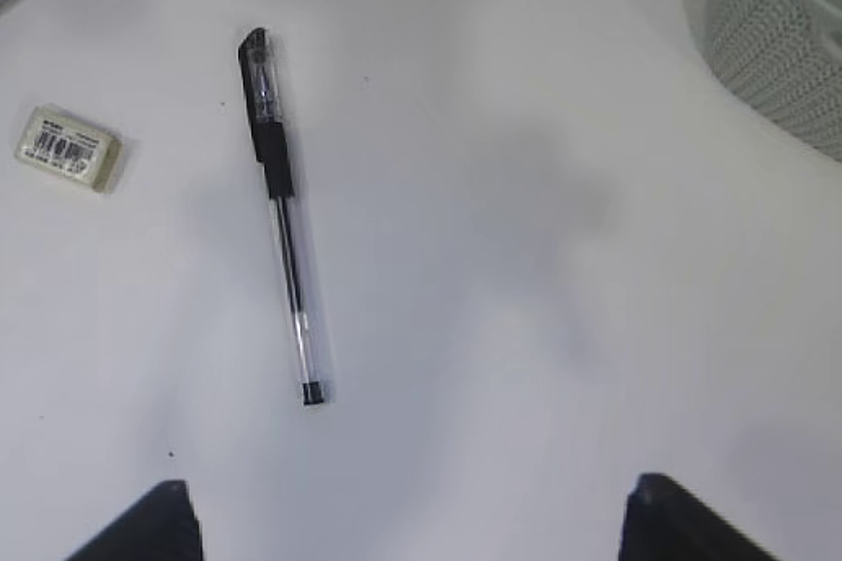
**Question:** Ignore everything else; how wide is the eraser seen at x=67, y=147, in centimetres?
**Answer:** About 2.4cm.

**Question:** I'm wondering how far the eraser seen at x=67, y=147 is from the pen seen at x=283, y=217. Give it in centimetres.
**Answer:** My estimate is 8.7cm.

